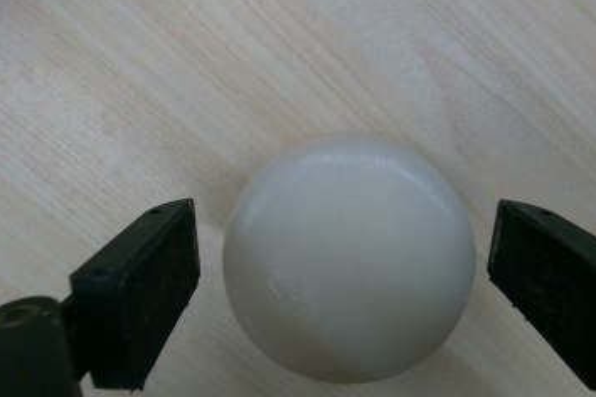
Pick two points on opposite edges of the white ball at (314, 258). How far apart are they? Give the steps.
Physical size ~ 5.7 cm
Edges: (224, 258), (473, 258)
Apparent size = 473 - 224 = 249 px
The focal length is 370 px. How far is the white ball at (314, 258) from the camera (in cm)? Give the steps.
Depth = focal length * physical size / apparent size = 370 * 5.7 / 249 = 8.5 cm
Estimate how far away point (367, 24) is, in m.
0.12
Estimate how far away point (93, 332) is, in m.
0.06
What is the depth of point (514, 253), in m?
0.08
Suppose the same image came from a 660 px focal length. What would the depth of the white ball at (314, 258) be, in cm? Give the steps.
Depth = focal length * physical size / apparent size = 660 * 5.7 / 249 = 15.1 cm
